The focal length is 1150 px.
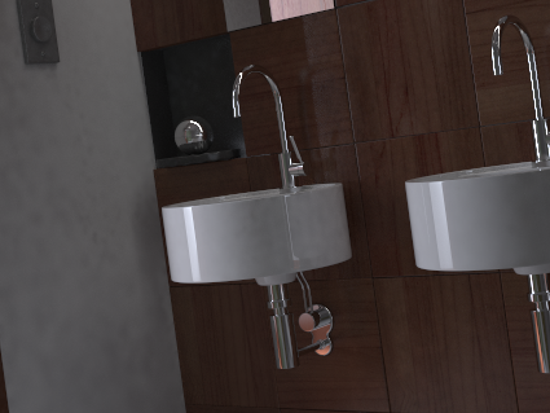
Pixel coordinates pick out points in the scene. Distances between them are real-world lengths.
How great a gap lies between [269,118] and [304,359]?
1.96ft

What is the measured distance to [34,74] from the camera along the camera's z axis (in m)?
2.73

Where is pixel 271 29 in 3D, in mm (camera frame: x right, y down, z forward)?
(-10, -433, 2793)

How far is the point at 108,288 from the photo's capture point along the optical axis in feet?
9.48

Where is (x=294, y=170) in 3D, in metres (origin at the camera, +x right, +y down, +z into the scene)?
(0.04, -0.09, 2.73)

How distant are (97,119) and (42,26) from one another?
0.96 ft

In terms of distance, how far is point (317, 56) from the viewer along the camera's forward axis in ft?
8.95

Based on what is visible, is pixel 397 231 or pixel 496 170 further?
pixel 397 231

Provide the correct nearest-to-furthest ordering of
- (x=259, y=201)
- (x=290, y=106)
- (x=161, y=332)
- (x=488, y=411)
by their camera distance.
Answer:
(x=259, y=201) < (x=488, y=411) < (x=290, y=106) < (x=161, y=332)

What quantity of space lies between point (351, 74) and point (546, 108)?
472 mm

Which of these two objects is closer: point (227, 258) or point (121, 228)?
point (227, 258)

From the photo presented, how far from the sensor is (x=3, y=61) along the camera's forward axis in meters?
2.66

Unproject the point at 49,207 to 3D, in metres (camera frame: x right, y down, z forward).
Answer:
(-0.54, 0.00, 2.75)

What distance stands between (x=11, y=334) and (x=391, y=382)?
0.89 m

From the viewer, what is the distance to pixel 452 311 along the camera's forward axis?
2609 mm

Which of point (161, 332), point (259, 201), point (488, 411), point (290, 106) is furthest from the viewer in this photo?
point (161, 332)

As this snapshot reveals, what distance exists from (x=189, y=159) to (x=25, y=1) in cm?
56

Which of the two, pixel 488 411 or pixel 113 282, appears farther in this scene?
pixel 113 282

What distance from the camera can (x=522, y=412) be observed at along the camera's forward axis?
254 centimetres

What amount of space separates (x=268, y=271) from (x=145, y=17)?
3.04 feet

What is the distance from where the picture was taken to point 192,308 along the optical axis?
304 cm

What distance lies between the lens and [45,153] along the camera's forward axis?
275cm

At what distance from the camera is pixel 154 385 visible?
3005mm
